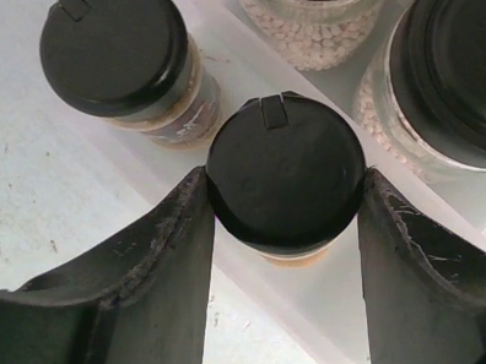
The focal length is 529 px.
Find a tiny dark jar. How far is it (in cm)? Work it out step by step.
Pixel: (286, 168)
Edge pixels: (237, 239), (335, 110)
Size in pixels = √((335 - 237)² + (239 - 110)²) = 162 px
Actual size ≈ 4.1 cm
Depth = focal length · actual size / size in pixels = 529 · 4.1 / 162 = 13.4 cm
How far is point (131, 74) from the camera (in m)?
0.14
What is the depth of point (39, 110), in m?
0.25
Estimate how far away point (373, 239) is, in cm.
11.1
